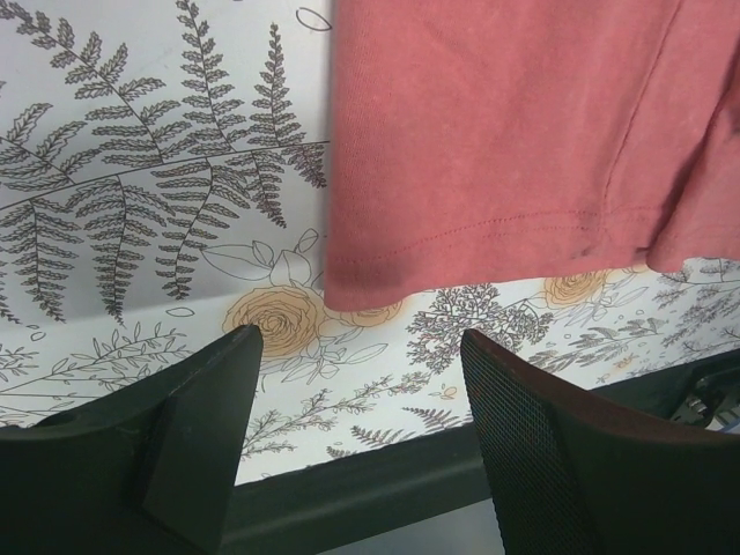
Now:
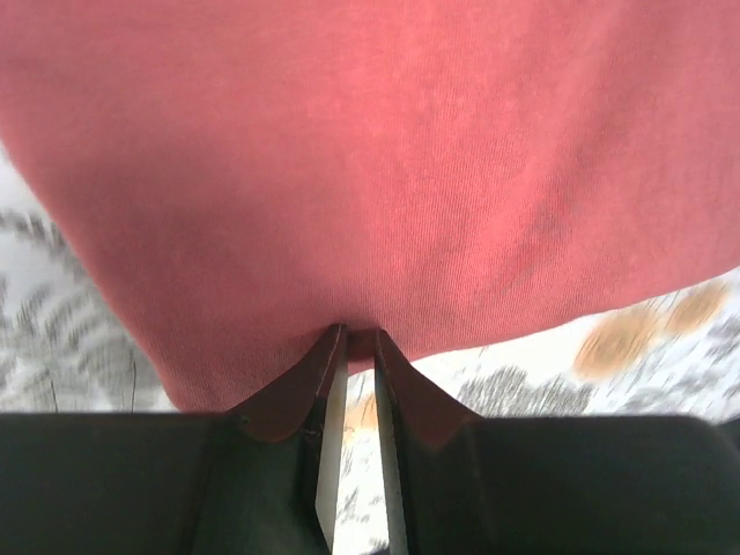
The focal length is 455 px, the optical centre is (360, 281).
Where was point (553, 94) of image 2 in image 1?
out of view
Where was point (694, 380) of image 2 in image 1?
[639, 324]
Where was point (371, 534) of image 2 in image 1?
[330, 444]
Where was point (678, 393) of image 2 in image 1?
[624, 335]
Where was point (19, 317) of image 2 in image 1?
[7, 133]
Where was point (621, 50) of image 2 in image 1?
out of view
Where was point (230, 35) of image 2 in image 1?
out of view
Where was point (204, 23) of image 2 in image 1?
out of view
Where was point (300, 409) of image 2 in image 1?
on the gripper
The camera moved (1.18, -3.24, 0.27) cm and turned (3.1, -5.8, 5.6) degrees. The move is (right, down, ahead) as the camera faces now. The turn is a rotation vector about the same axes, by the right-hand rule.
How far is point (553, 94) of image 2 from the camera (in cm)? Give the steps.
Same point in image 1: out of view, so can't triangulate
Estimated depth ≈ 12.8 cm
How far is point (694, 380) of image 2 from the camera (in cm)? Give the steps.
Same point in image 1: (639, 324)
Lens distortion: small
With the camera's turn undone = (639, 324) rotated by (-3.1, 5.8, -5.6) degrees = (713, 321)
Parallax in y = 321 − 380 = -59 px
Pixels from centre = 321 − 281 = 40 px
Depth = (focal length × move down − pixels from centre × move ahead) / parallax = (455 × (-3.24) − 40 × 0.27) / (-59) = (-1474.2 − 10.8) / (-59) = -1485 / (-59) = 25.2 cm
